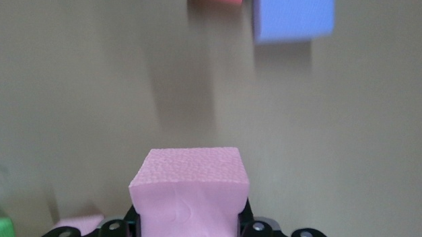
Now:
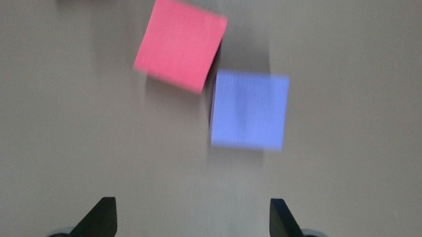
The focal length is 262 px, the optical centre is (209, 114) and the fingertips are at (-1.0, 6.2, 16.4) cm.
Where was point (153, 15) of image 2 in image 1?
out of view
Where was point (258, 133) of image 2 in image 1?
[307, 17]
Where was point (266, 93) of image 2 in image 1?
out of view
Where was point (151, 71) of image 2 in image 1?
out of view
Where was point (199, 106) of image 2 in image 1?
[241, 17]
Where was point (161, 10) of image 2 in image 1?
out of view
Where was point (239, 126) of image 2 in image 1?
[287, 13]
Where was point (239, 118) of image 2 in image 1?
[286, 5]
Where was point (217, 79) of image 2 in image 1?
out of view
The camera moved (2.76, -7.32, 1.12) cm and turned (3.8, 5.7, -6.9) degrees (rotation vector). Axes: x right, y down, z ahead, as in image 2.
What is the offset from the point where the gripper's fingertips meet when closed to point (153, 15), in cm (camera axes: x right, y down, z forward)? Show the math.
In image 1: out of view, so can't triangulate
Depth ≈ 20.6 cm
Right of the camera = (x - centre x) * depth / focal length = (153 - 209) * 20.6 / 262 = -4.4 cm
Down from the camera = (y - centre y) * depth / focal length = (15 - 114) * 20.6 / 262 = -7.8 cm
From the fingertips = (right, down, depth) - fingertips = (-4.4, -7.8, 20.6) - (-1.0, 6.2, 16.4) = (-3.4, -14.0, 4.2) cm
Would the fingertips close on that exact spot? no
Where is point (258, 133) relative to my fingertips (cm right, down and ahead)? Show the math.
In image 1: (307, 17)
Lens distortion: small
With the camera's turn undone = (307, 17) rotated by (-3.8, -5.7, 6.9) degrees = (286, 49)
Disparity in y = 49 - 133 = -84 px
Pixels from centre = 49 - 114 = -65 px
Depth = (focal length * move down - pixels from centre * move ahead) / disparity = (262 * (-7.32) - (-65) * 1.12) / (-84) = (-1917.84 - (-72.8)) / (-84) = -1845.04 / (-84) = 22.0 cm
Right of the camera = (x - centre x) * depth / focal length = (258 - 209) * 22.0 / 262 = 4.1 cm
Down from the camera = (y - centre y) * depth / focal length = (133 - 114) * 22.0 / 262 = 1.6 cm
From the fingertips = (right, down, depth) - fingertips = (4.1, 1.6, 22.0) - (-1.0, 6.2, 16.4) = (5.1, -4.6, 5.6) cm
Would the fingertips close on that exact spot? no
